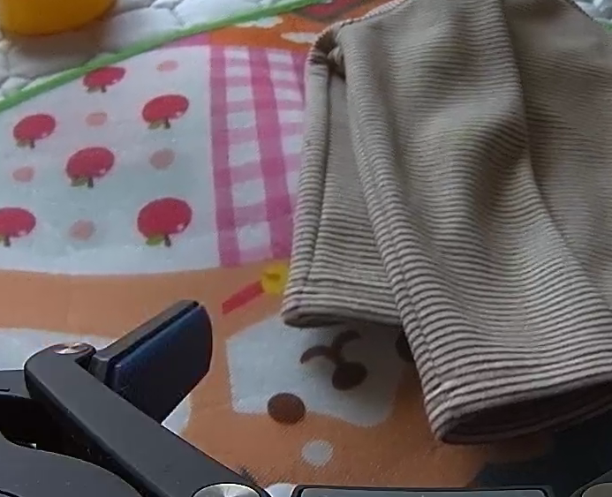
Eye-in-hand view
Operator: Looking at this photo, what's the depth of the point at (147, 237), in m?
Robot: About 0.345 meters.
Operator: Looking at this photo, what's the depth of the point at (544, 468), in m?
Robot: About 0.252 meters.
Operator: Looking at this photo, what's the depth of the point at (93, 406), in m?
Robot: About 0.080 meters.
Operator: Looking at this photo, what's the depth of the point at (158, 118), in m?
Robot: About 0.398 meters.
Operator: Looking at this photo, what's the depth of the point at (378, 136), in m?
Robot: About 0.340 meters.
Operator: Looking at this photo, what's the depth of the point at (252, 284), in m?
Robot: About 0.325 meters.
